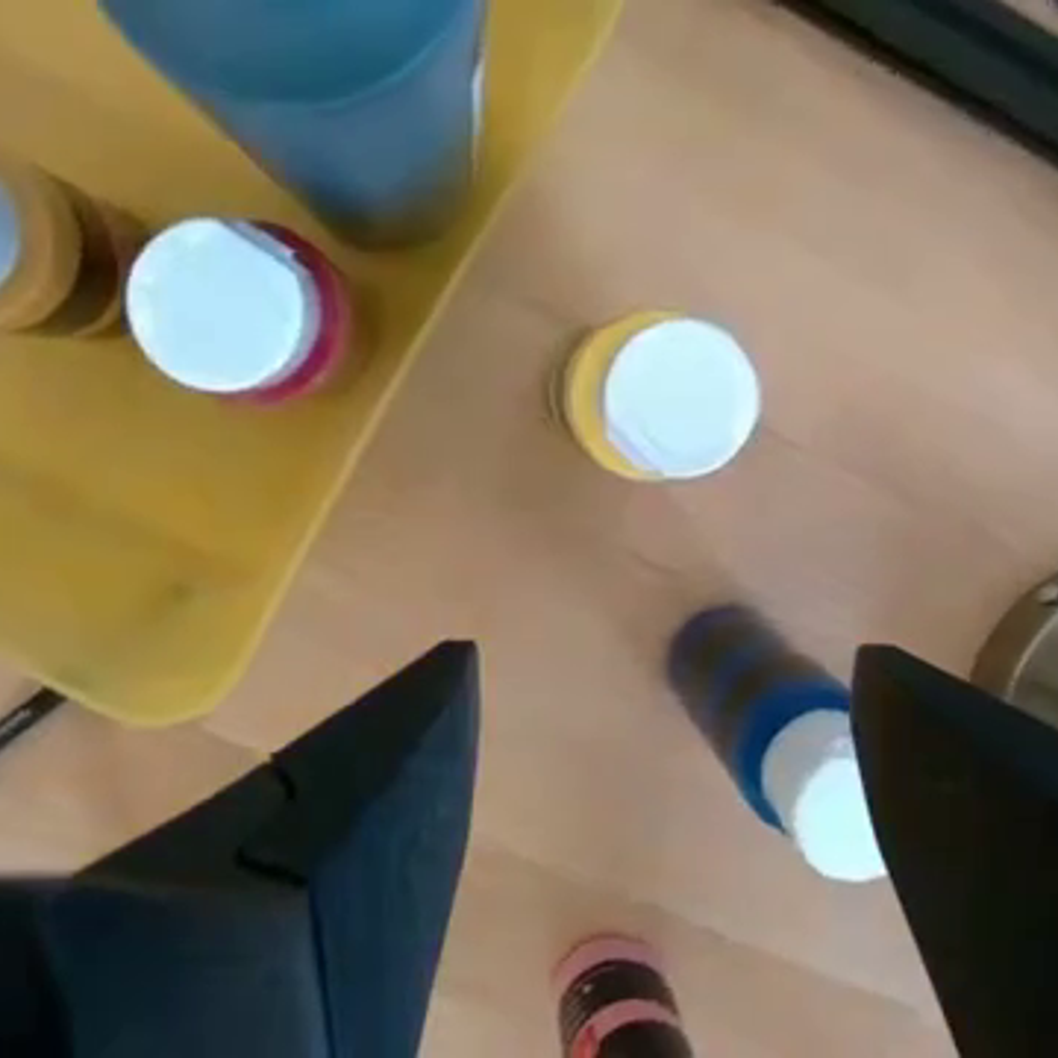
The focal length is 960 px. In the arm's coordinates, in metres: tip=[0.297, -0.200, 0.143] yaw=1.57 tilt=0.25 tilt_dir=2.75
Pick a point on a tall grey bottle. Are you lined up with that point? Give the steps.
Tall grey bottle: pixel (333, 104)
Spot straight below the gripper: (571, 515)
Offset right in the image ≈ -0.040 m
Offset up in the image ≈ 0.068 m
Image right, in the arm's axes = (cos(yaw), sin(yaw)) = (cos(1.57), sin(1.57)) = (0.001, 1.000)
Image up, in the arm's axes = (-sin(yaw), cos(yaw)) = (-1.000, 0.001)
Move = offset right × image right + offset up × image up = -0.040 × (0.001, 1.000) + 0.068 × (-1.000, 0.001) = (-0.068, -0.040) m
Goal = tip + move = (0.297, -0.200) + (-0.068, -0.040) = (0.229, -0.240) m
Distance to move = √((-0.068)² + (-0.040)²) = 0.079 m
Lined up (within 0.02 m)? 0.079 ≥ 0.02, so no
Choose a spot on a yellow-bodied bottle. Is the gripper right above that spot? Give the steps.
Yellow-bodied bottle: pixel (656, 398)
Spot straight below the gripper: (571, 515)
Offset right in the image ≈ 0.006 m
Offset up in the image ≈ 0.033 m
Image right, in the arm's axes = (cos(yaw), sin(yaw)) = (cos(1.57), sin(1.57)) = (0.001, 1.000)
Image up, in the arm's axes = (-sin(yaw), cos(yaw)) = (-1.000, 0.001)
Move = offset right × image right + offset up × image up = 0.006 × (0.001, 1.000) + 0.033 × (-1.000, 0.001) = (-0.033, 0.006) m
Goal = tip + move = (0.297, -0.200) + (-0.033, 0.006) = (0.264, -0.194) m
Distance to move = √((-0.033)² + 0.006²) = 0.034 m
Lined up (within 0.02 m)? 0.034 ≥ 0.02, so no
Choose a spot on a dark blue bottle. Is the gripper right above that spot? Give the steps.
Dark blue bottle: pixel (783, 753)
Spot straight below the gripper: (571, 515)
Offset right in the image ≈ 0.035 m
Offset up in the image ≈ -0.038 m
Image right, in the arm's axes = (cos(yaw), sin(yaw)) = (cos(1.57), sin(1.57)) = (0.001, 1.000)
Image up, in the arm's axes = (-sin(yaw), cos(yaw)) = (-1.000, 0.001)
Move = offset right × image right + offset up × image up = 0.035 × (0.001, 1.000) + (-0.038) × (-1.000, 0.001) = (0.038, 0.035) m
Goal = tip + move = (0.297, -0.200) + (0.038, 0.035) = (0.335, -0.165) m
Distance to move = √(0.038² + 0.035²) = 0.052 m
Lined up (within 0.02 m)? 0.052 ≥ 0.02, so no
